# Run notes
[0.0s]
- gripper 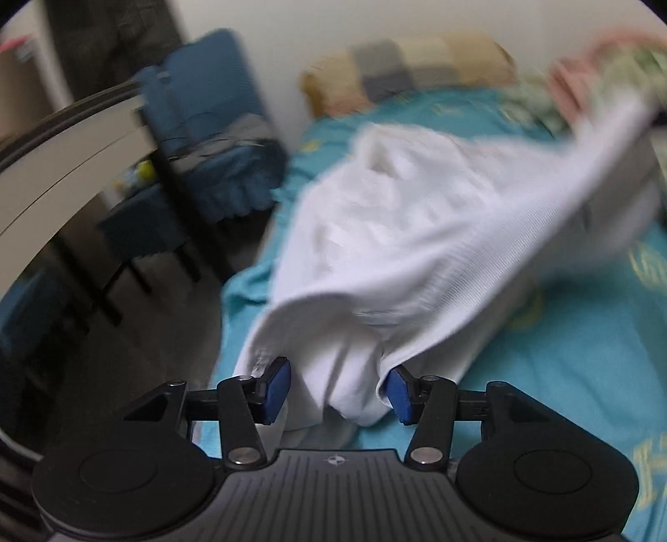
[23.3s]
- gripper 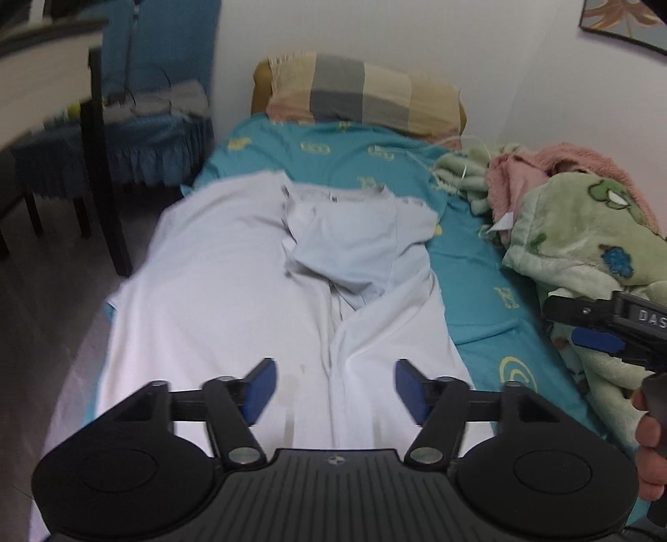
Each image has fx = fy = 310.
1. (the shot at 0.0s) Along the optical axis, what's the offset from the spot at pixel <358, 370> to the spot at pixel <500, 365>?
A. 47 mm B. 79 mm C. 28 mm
A.
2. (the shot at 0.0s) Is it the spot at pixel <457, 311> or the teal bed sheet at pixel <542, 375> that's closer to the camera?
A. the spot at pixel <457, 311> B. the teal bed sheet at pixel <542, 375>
A.
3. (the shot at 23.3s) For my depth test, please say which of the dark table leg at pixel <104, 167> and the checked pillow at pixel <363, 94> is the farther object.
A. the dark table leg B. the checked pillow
B.
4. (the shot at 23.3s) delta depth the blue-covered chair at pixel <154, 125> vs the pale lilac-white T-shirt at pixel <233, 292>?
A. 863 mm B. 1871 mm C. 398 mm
C.
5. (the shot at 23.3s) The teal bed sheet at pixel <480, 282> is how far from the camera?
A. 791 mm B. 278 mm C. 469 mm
C.
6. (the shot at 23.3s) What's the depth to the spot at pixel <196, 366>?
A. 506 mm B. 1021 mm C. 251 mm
C.
